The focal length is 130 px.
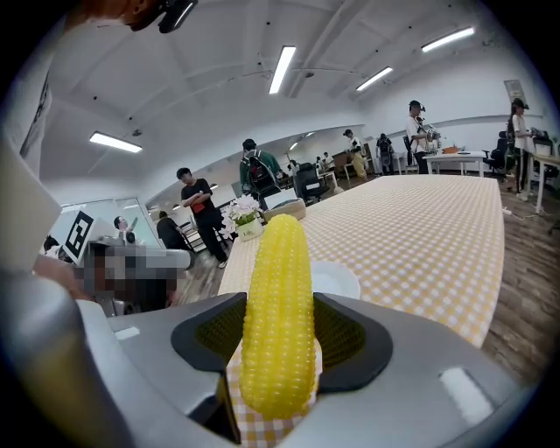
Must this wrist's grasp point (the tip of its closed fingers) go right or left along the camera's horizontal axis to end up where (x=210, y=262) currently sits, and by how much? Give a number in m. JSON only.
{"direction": "left", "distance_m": 1.445}

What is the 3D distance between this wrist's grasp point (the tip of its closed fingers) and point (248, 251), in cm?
40.6

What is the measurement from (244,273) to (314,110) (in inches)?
198.87

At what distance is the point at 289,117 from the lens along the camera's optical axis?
3.279m

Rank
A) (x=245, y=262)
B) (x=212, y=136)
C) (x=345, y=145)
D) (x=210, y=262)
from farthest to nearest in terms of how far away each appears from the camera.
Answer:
(x=345, y=145) > (x=212, y=136) > (x=210, y=262) > (x=245, y=262)

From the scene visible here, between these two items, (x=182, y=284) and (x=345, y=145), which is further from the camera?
(x=345, y=145)

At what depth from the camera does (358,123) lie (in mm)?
3779

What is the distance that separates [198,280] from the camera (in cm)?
198.4

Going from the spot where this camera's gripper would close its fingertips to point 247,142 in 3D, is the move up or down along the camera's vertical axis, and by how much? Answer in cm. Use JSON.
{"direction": "up", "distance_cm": 128.3}

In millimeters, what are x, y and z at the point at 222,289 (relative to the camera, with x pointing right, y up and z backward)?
(-152, -168, -315)

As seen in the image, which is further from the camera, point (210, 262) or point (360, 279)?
point (210, 262)

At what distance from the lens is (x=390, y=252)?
0.218 meters

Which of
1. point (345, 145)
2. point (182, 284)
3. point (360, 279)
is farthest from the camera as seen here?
point (345, 145)

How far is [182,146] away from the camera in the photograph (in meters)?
2.734

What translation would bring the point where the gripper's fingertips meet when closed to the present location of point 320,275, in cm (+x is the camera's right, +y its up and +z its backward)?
(8.5, -4.2, -13.2)

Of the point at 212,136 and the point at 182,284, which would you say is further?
the point at 212,136

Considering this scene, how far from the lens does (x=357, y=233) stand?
334 millimetres

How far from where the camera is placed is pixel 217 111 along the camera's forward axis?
273.8cm

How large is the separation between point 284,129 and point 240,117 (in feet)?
4.261

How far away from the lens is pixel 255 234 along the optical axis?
61.1cm

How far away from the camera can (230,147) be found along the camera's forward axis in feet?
10.142

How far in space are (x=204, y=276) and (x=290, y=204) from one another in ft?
7.358

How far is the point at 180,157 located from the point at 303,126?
3.622m

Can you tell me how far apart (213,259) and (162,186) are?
252.9 centimetres

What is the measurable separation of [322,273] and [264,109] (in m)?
4.457

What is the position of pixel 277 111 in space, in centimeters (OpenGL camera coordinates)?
(-6.6, 334.6, -315.8)

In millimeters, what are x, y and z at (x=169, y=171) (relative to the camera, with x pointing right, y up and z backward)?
(-2975, 1448, -2791)
